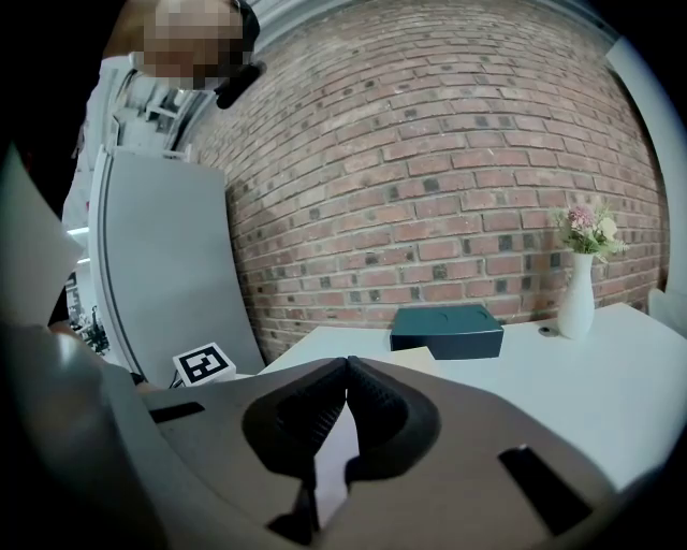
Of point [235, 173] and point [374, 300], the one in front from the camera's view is point [374, 300].
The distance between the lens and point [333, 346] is 18.7 in.
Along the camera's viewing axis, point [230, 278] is 25.5 in out.
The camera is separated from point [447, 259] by 16.2 in.
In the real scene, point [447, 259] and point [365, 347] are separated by 13.4 in, point to point.
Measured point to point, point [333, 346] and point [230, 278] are 21.9 in apart.
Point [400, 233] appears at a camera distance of 17.5 in.
